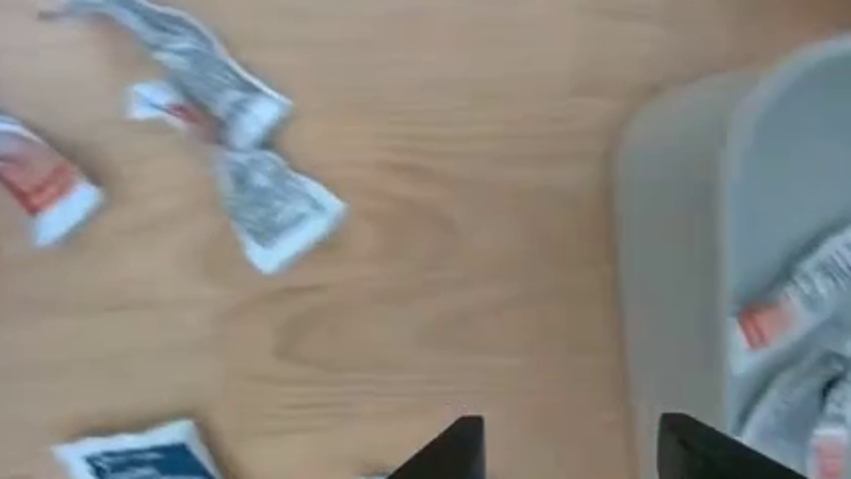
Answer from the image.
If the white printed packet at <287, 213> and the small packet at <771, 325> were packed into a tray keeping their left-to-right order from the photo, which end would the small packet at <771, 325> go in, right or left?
Right
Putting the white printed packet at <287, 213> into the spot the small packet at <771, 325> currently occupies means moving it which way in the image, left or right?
Right
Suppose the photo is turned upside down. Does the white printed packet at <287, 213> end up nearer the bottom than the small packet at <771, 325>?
Yes
